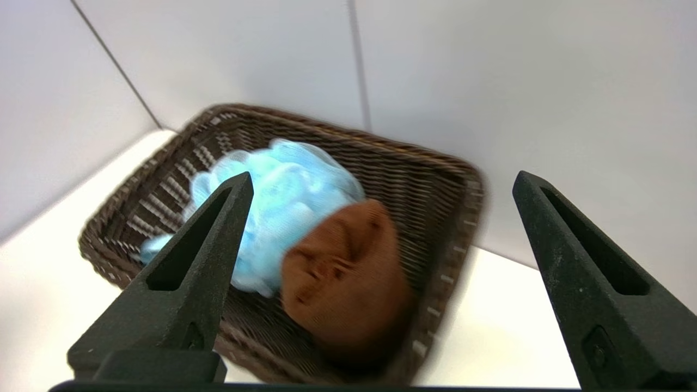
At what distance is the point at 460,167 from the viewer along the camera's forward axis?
276 mm

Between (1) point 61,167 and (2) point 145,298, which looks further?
(1) point 61,167

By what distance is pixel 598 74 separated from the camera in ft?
0.60

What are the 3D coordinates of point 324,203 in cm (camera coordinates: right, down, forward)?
(-2.1, 0.4, 27.5)

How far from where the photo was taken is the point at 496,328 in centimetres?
30.0

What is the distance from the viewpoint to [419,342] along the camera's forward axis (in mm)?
201

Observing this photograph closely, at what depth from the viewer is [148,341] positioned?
61mm

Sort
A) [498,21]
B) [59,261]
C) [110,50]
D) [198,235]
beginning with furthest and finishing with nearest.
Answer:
[110,50] → [59,261] → [498,21] → [198,235]

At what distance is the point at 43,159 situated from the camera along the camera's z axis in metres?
0.46

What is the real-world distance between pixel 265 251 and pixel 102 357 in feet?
0.66

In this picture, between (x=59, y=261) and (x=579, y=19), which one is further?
(x=59, y=261)

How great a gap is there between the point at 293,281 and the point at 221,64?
0.25 m

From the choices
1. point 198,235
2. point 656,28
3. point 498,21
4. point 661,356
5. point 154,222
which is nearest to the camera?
point 661,356

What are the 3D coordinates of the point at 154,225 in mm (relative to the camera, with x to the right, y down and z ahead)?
(-192, 27, 343)

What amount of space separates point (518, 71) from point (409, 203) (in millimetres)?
149

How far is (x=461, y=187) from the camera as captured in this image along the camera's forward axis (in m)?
0.27

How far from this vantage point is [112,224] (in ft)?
1.01

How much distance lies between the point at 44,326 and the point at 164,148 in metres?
0.21

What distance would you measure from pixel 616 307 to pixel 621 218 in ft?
0.72

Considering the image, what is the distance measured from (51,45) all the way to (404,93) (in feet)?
1.47

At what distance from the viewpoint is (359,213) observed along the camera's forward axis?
0.23 metres

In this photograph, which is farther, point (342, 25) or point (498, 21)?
point (342, 25)

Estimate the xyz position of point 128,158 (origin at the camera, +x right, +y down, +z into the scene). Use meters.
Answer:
(-0.323, -0.057, 0.507)
